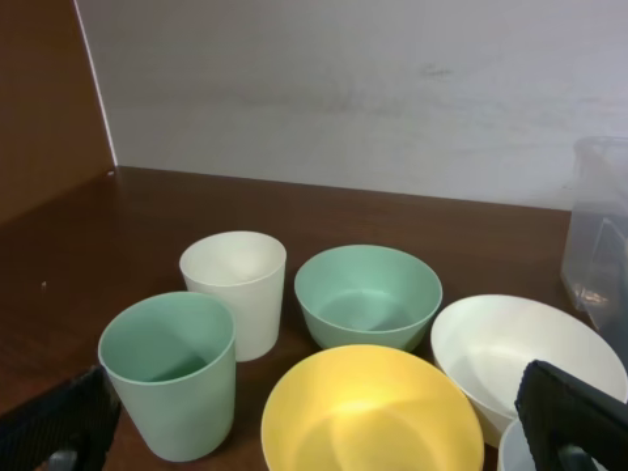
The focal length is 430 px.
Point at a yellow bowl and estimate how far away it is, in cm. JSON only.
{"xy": [365, 412], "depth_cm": 28.7}
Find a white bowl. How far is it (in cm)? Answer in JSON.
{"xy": [496, 331], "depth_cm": 34.2}
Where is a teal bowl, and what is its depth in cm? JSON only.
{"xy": [368, 288], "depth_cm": 41.0}
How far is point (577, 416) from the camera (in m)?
0.075
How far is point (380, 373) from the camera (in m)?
0.286
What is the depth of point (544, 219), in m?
0.553
